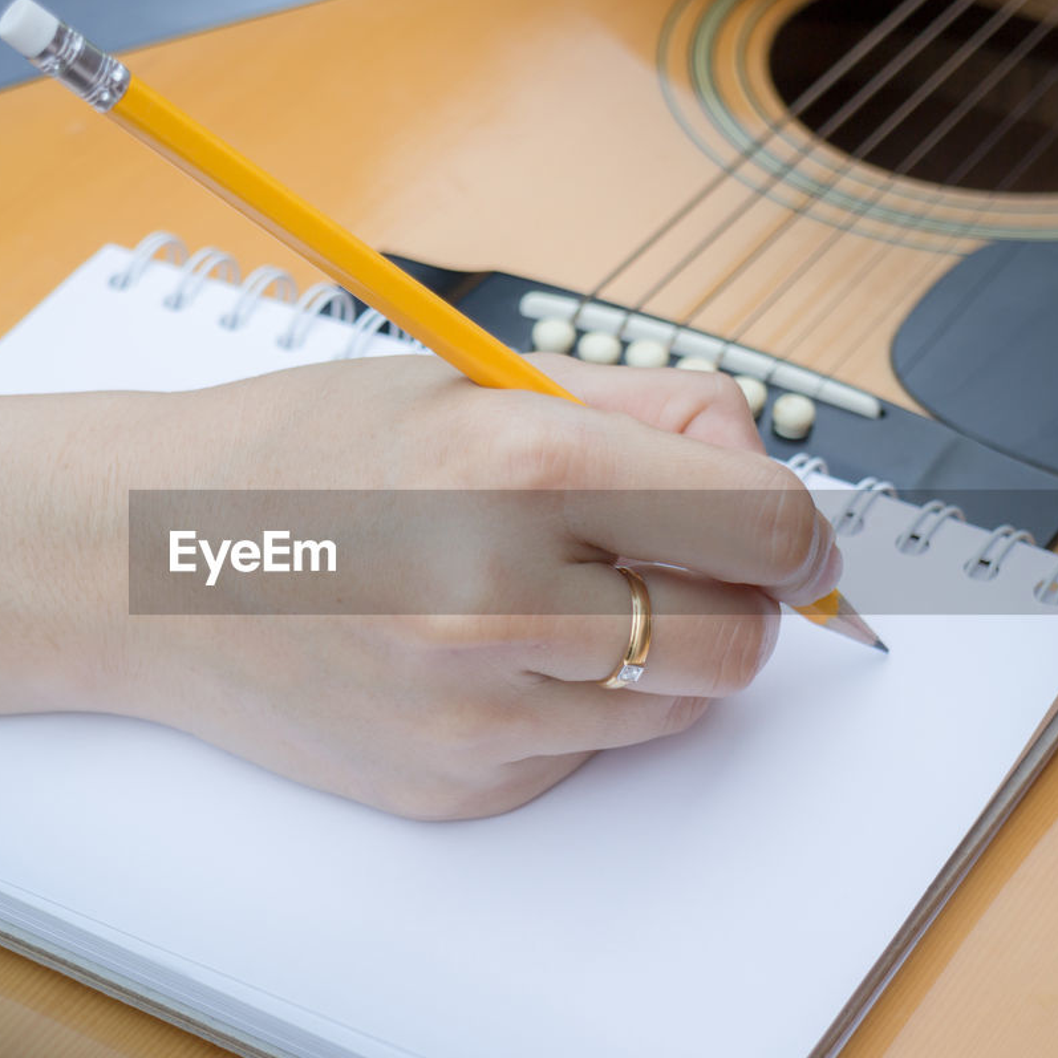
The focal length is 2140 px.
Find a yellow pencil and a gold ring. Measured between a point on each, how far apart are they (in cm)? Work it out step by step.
Yellow pencil: at (303, 228), depth: about 34.9 cm
Gold ring: at (637, 637), depth: about 36.8 cm
Offset in the image plane: about 8.8 cm
Depth offset = 36.8 - 34.9 = 1.9 cm
Straight-line distance = sqrt(offset in the image plane^2 + depth offset^2) = sqrt(8.8^2 + 1.9^2) = 9.0 cm
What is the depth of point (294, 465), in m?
0.388
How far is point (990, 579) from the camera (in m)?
0.420
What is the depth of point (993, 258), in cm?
54.0
